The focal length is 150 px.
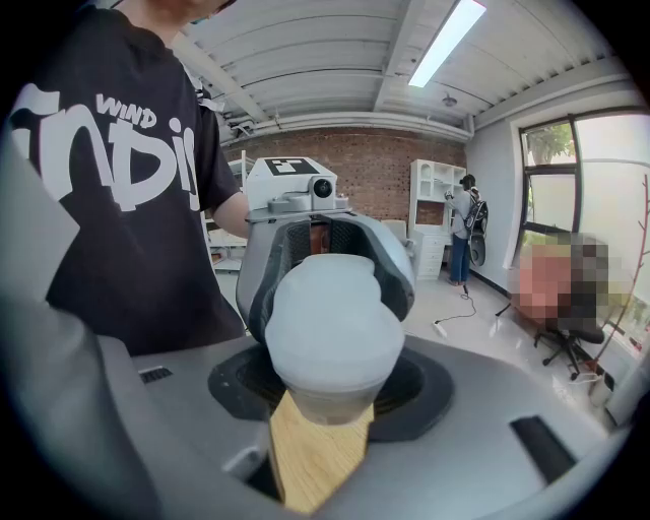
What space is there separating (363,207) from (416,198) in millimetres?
946

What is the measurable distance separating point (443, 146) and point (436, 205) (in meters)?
1.209

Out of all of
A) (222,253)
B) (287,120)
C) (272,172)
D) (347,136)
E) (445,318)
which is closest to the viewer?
(272,172)

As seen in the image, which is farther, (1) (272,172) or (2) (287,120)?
(2) (287,120)

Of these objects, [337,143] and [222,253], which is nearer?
[337,143]

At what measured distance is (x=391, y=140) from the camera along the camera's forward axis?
7.432 feet

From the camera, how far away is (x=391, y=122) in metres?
1.936

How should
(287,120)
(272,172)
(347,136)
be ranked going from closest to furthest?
1. (272,172)
2. (287,120)
3. (347,136)

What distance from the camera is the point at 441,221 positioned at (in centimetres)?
255.8

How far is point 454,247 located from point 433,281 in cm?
64.9

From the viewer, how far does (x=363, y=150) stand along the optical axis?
7.780 ft

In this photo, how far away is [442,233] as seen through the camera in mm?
2213

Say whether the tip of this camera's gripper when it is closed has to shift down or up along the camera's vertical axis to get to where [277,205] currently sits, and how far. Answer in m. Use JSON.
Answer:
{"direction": "up", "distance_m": 0.096}

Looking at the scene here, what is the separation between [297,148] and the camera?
2.434m

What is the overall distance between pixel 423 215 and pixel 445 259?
1.040 m

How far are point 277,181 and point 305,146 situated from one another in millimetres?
2996

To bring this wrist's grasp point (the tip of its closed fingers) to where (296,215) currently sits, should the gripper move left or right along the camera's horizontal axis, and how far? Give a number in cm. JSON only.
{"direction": "left", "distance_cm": 2.1}

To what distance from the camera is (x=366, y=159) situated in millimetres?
2416

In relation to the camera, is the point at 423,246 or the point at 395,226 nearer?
the point at 423,246

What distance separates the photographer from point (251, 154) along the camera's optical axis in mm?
2509

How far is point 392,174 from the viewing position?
2449 mm

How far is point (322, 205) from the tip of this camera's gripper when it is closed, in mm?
103

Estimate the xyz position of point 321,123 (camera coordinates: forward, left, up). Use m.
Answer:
(1.998, 0.133, 2.110)

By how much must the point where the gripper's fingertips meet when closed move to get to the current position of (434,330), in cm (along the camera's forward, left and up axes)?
(115.9, -105.3, -70.4)

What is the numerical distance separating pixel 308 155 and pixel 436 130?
2.335 metres

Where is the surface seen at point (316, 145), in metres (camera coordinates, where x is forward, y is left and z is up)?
(2.394, 0.239, 1.963)

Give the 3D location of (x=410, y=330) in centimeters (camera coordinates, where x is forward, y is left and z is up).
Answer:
(131.6, -80.0, -74.5)
